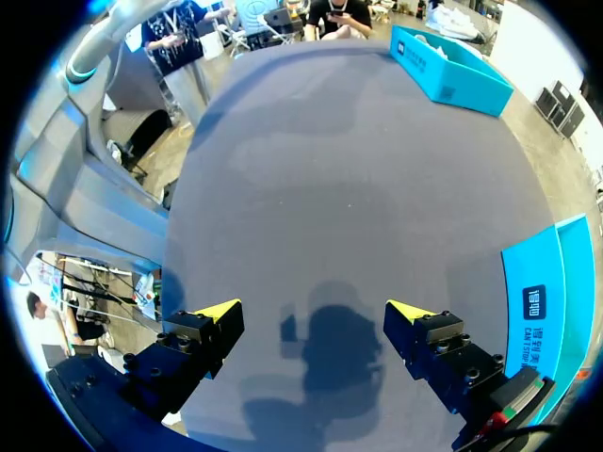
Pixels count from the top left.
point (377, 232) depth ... 28.4 cm
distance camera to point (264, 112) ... 40.4 cm
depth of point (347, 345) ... 23.7 cm
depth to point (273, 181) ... 33.1 cm
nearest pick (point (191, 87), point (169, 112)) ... Point (191, 87)
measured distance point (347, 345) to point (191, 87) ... 173.5 cm
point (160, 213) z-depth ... 58.8 cm
